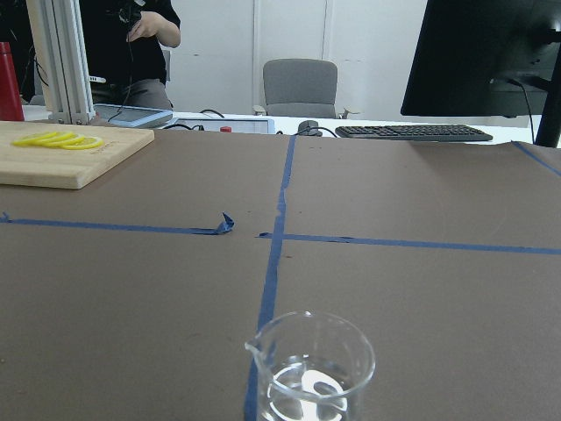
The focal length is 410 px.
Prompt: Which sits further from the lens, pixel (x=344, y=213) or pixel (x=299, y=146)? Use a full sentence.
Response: Checking pixel (x=299, y=146) against pixel (x=344, y=213), the farther from the camera turns out to be pixel (x=299, y=146).

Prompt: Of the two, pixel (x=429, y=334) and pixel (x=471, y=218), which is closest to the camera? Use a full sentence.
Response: Between pixel (x=429, y=334) and pixel (x=471, y=218), the one closer to the camera is pixel (x=429, y=334).

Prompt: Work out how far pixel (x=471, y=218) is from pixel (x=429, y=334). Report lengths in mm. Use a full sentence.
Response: Taking depth into account, pixel (x=471, y=218) and pixel (x=429, y=334) are 217 millimeters apart.

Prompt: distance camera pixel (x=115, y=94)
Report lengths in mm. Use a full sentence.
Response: From where the picture was taken, pixel (x=115, y=94) is about 1652 millimeters away.

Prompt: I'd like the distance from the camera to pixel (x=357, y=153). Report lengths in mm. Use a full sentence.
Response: In this image, the depth of pixel (x=357, y=153) is roughly 660 millimeters.

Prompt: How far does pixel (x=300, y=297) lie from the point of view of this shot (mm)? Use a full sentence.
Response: Pixel (x=300, y=297) is at a depth of 302 millimeters.

